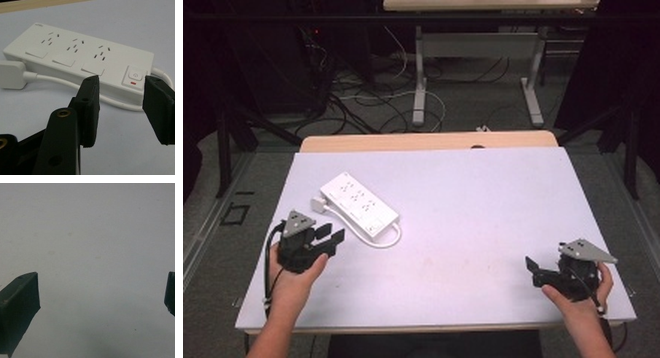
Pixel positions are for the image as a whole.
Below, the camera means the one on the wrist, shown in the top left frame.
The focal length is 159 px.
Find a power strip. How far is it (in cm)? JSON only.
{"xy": [81, 63], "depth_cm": 22.2}
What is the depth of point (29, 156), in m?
0.07
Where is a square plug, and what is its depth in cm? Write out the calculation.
Pixel: (9, 74)
Edge pixels: (9, 60), (9, 88)
Span in the image = 88 − 60 = 28 px
Physical span ≈ 3.7 cm
Depth = focal length × physical span ÷ span in the image = 159 × 3.7 ÷ 28 = 21.0 cm
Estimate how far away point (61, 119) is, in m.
0.07
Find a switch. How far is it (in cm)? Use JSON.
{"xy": [134, 77], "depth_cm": 21.1}
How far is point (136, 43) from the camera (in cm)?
29.9
